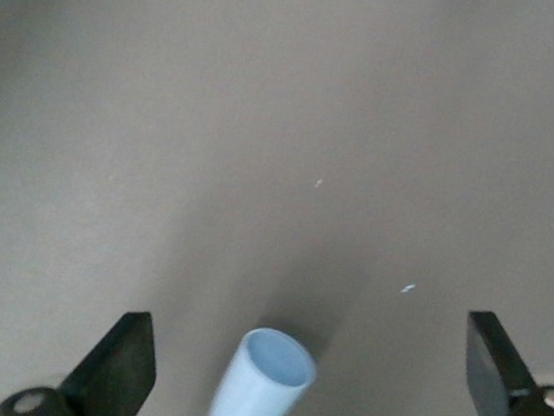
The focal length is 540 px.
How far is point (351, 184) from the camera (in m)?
0.546
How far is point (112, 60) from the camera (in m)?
0.507
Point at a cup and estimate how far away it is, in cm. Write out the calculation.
Location: (271, 371)
Endpoints: (226, 369), (283, 415)
Span in the image = sqrt((283 - 226)**2 + (415 - 369)**2) = 73 px
Real span ~ 7.0 cm
Depth = focal length * real span / span in the image = 540 * 7.0 / 73 = 51.8 cm
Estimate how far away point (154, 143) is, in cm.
52.4
